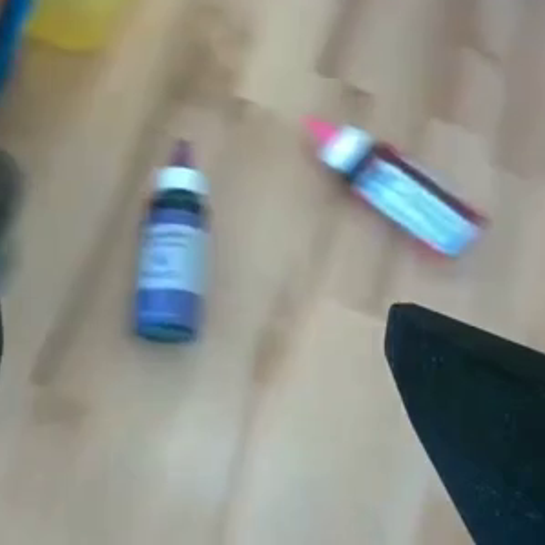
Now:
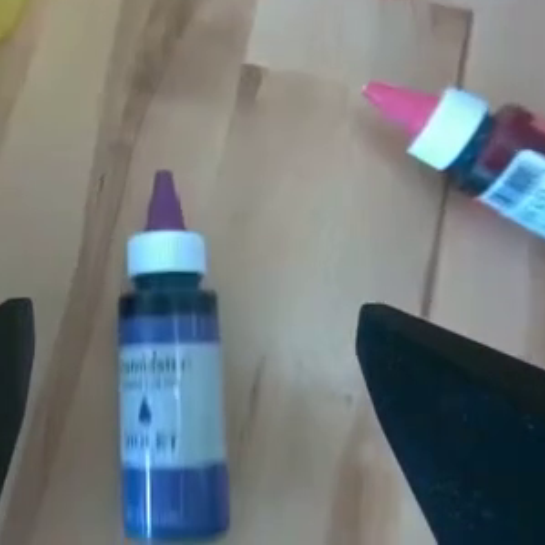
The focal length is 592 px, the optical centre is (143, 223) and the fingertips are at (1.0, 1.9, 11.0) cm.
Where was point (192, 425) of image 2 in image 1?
[188, 271]
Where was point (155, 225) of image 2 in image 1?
[180, 164]
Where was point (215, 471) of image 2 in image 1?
[197, 300]
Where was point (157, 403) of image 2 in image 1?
[171, 254]
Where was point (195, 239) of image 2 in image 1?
[202, 177]
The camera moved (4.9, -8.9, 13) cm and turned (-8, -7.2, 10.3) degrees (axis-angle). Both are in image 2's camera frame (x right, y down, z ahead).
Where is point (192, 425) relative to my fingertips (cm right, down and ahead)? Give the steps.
Match in image 1: (188, 271)
Lens distortion: small
With the camera's turn undone = (188, 271) rotated by (8, 7.2, -10.3) degrees = (264, 173)
Disparity in y = 173 − 425 = -252 px
Pixels from centre = 173 − 223 = -50 px
Depth = (focal length × move down − pixels from centre × move ahead) / disparity = (592 × (-8.9) − (-50) × 13) / (-252) = (-5268.8 − (-650)) / (-252) = -4618.8 / (-252) = 18.3 cm
Right of the camera = (x − centre x) × depth / focal length = (192 − 143) × 18.3 / 592 = 1.5 cm
Down from the camera = (y − centre y) × depth / focal length = (425 − 223) × 18.3 / 592 = 6.2 cm
From the fingertips = (right, down, depth) − fingertips = (1.5, 6.2, 18.3) − (1.0, 1.9, 11.0) = (0.5, 4.3, 7.3) cm
Would closing now pinch that exact spot? no
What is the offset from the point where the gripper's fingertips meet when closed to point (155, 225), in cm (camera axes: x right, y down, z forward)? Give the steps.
Match in image 1: (180, 164)
Lens distortion: small
With the camera's turn undone = (180, 164) rotated by (8, 7.2, -10.3) degrees = (238, 65)
Disparity in y = 65 − 225 = -160 px
Pixels from centre = 65 − 223 = -158 px
Depth = (focal length × move down − pixels from centre × move ahead) / disparity = (592 × (-8.9) − (-158) × 13) / (-160) = (-5268.8 − (-2054)) / (-160) = -3214.8 / (-160) = 20.1 cm
Right of the camera = (x − centre x) × depth / focal length = (155 − 143) × 20.1 / 592 = 0.4 cm
Down from the camera = (y − centre y) × depth / focal length = (225 − 223) × 20.1 / 592 = 0.1 cm
From the fingertips = (right, down, depth) − fingertips = (0.4, 0.1, 20.1) − (1.0, 1.9, 11.0) = (-0.6, -1.8, 9.1) cm
Would closing now pinch that exact spot? no
